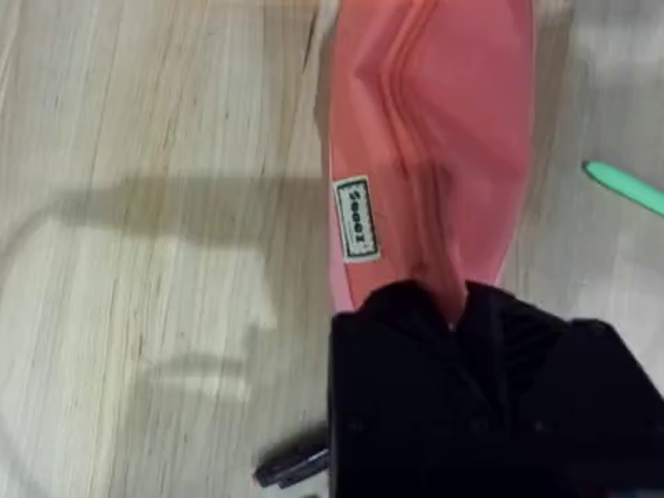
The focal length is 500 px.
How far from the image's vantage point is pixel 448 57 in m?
0.21

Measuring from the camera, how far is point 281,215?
0.25m

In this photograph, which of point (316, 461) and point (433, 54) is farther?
point (316, 461)

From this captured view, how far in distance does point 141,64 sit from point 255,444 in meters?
0.20

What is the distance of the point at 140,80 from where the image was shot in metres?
0.24

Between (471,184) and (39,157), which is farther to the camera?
(39,157)

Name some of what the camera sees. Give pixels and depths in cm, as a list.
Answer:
- small green-and-white label (354, 219): 19.9 cm

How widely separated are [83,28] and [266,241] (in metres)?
0.14

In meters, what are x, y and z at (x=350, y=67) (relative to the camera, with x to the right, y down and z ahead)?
(0.007, -0.073, 0.204)

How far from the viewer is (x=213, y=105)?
9.79 inches

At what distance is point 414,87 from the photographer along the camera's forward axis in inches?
8.04

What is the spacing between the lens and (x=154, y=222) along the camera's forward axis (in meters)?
0.24

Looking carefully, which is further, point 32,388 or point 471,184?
point 32,388

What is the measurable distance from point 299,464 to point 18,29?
24.9cm

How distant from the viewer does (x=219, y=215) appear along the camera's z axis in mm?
248

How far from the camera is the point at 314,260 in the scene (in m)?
0.26

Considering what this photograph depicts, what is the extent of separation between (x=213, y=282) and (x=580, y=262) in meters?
0.19

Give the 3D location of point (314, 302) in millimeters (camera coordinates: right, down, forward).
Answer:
(-9, 27, 254)
